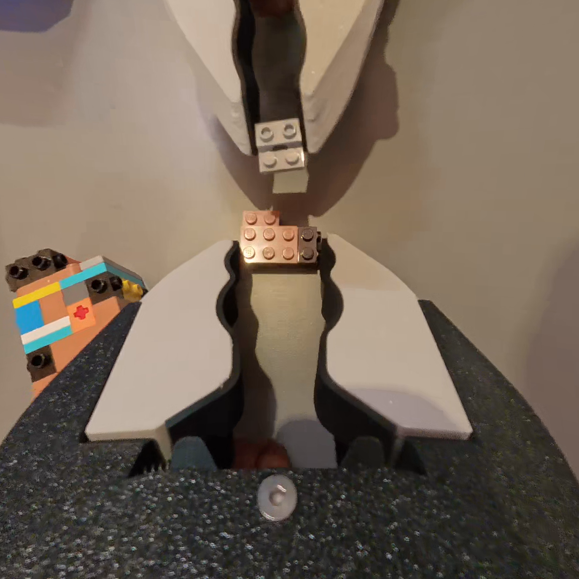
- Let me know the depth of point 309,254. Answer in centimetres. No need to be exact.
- It's about 14 cm away.
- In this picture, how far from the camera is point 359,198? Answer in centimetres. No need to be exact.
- About 16 cm from the camera.
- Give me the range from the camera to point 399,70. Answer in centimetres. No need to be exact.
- Depth: 17 cm.
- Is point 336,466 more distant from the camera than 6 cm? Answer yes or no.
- Yes.
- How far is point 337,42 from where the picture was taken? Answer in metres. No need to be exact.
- Close to 0.10 m.
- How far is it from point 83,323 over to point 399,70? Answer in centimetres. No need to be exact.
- My estimate is 18 cm.
